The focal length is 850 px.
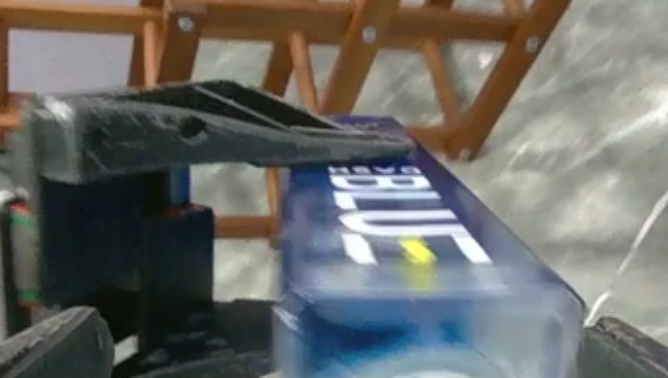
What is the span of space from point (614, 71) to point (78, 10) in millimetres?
366

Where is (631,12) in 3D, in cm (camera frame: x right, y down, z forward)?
(21.2, -12.4, 59.4)

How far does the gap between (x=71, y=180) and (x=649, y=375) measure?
176 millimetres

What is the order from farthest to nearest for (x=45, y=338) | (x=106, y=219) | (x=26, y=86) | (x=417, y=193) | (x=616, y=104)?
1. (x=26, y=86)
2. (x=616, y=104)
3. (x=106, y=219)
4. (x=417, y=193)
5. (x=45, y=338)

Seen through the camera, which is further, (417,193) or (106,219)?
(106,219)

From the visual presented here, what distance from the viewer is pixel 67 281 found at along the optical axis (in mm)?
255

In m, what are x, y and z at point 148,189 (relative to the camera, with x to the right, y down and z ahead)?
(-0.062, 0.001, 0.289)

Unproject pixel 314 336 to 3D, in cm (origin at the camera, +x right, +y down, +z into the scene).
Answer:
(-0.4, 3.0, 16.8)

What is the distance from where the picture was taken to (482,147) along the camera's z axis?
605 mm

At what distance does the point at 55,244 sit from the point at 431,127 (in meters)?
0.389

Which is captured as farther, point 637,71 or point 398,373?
point 637,71

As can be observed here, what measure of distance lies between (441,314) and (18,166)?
139 mm

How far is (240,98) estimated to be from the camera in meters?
0.316

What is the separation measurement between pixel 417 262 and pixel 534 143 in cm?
41.7

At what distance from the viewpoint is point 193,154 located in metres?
0.264

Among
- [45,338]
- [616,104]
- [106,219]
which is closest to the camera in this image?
[45,338]

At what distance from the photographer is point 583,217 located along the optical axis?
0.540 m

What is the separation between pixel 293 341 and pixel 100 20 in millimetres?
465

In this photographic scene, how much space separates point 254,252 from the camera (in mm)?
671

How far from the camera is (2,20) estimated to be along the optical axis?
574mm

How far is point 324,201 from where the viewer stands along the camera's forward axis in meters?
0.240

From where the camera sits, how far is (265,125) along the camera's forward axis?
0.294 m
